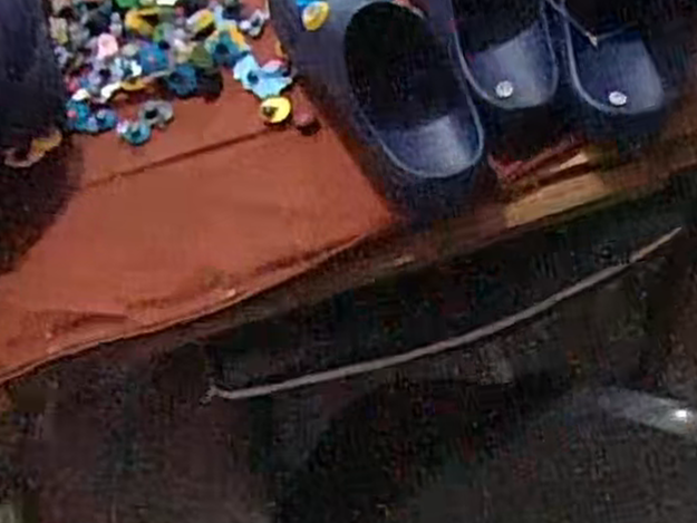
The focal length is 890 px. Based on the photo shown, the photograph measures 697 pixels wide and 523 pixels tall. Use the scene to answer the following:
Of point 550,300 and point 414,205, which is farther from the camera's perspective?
point 550,300

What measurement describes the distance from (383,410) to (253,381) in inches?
4.63

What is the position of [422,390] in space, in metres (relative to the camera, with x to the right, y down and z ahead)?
(0.067, 0.115, 0.808)

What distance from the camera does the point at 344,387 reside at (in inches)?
31.67

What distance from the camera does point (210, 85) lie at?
0.721 meters

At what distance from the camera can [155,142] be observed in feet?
2.307

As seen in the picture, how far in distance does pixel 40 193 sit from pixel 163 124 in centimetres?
10.4

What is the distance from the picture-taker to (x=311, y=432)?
80.4 cm

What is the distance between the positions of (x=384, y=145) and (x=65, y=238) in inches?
9.33

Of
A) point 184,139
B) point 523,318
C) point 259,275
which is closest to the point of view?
point 259,275

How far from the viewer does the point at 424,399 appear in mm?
809

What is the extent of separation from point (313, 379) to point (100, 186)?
0.250 m

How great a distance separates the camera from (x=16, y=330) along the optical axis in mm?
615

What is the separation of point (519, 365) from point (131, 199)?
0.372 meters

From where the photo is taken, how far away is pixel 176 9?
0.764 metres

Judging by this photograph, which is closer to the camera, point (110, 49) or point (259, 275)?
point (259, 275)

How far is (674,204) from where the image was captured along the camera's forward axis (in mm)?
784

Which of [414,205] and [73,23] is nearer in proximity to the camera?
[414,205]

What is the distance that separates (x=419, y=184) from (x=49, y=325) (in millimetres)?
267

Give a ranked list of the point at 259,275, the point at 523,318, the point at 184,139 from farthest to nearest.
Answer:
1. the point at 523,318
2. the point at 184,139
3. the point at 259,275

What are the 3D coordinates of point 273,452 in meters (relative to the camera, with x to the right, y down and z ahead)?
(-0.063, 0.164, 0.797)

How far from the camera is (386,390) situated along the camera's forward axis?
807 mm

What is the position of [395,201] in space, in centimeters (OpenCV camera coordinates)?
(3.4, -4.3, 63.8)
